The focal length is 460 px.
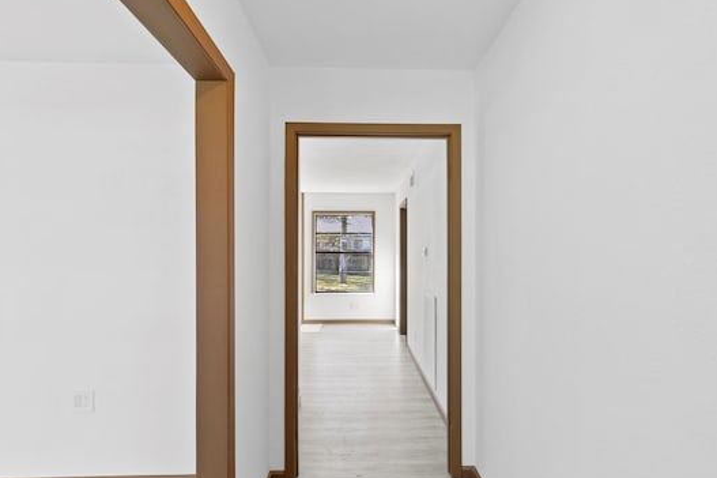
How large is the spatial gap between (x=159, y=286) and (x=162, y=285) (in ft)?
0.05

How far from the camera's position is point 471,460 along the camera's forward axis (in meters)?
2.71

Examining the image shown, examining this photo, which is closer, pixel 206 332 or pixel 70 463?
pixel 206 332

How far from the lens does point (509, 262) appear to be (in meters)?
2.12

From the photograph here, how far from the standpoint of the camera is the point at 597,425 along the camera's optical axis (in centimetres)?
133

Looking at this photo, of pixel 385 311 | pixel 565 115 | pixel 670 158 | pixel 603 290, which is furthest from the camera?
pixel 385 311

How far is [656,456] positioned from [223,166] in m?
1.63

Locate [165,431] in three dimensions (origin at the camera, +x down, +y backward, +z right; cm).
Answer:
(110, -266, -110)

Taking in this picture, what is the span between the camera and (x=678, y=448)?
98 centimetres

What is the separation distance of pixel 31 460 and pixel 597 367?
2985mm

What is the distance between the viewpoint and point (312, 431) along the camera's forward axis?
136 inches

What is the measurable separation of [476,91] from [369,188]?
5.31 metres

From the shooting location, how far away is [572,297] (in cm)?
150

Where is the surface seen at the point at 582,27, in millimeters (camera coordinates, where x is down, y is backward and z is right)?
(-654, -1424, 699)

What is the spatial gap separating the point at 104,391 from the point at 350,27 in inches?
94.1

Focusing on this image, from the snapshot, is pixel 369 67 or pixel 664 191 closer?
pixel 664 191

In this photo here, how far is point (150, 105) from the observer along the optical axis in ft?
8.87

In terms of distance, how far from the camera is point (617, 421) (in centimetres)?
122

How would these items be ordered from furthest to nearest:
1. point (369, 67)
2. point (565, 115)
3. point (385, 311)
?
1. point (385, 311)
2. point (369, 67)
3. point (565, 115)

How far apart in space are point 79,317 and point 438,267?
2.72 m

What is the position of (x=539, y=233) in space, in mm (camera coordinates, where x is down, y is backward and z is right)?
(-20, -1776, 708)

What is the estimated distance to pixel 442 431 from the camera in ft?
11.3
